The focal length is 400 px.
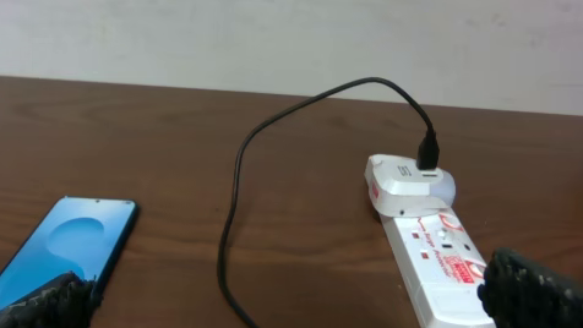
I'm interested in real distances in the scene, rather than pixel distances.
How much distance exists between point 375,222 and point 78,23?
48.4 centimetres

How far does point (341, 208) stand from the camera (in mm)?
385

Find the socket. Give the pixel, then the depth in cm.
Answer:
[440, 257], 30.8 cm

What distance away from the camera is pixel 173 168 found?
41.2cm

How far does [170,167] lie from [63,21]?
1.018 feet

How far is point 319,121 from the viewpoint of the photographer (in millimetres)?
531

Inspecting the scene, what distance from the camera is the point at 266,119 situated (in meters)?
0.523

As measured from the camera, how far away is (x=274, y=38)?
1.827 ft

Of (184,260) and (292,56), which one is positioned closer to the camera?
(184,260)

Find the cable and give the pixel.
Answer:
[235,195]

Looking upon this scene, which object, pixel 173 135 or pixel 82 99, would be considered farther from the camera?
pixel 82 99

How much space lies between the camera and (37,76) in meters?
0.579

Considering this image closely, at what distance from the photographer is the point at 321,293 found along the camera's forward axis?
0.984 ft

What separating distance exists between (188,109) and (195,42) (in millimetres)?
106

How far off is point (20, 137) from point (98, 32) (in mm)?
200

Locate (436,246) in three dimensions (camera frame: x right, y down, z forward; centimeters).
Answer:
(11.3, 6.4, 31.8)

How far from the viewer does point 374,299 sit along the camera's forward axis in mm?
300

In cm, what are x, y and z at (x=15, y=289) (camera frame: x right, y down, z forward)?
(-19.3, 8.8, 26.7)

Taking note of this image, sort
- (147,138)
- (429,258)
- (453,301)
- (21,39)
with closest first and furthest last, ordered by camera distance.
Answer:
1. (453,301)
2. (429,258)
3. (147,138)
4. (21,39)
